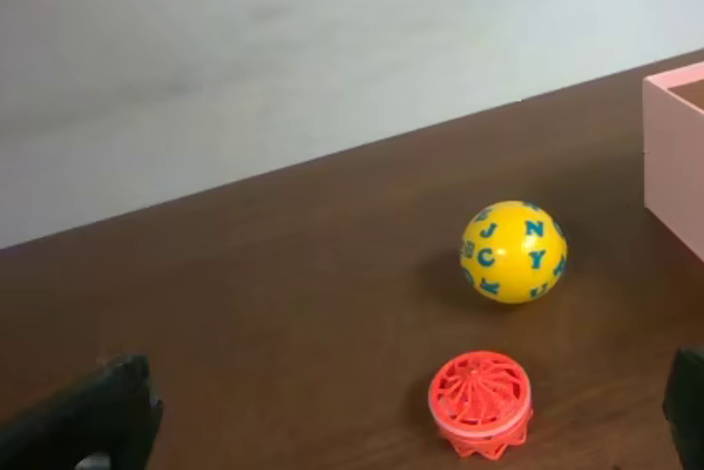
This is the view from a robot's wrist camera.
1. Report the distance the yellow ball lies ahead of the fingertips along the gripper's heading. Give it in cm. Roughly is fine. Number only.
20
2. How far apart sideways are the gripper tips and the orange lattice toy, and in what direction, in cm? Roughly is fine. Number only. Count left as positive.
-3
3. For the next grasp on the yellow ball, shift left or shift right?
right
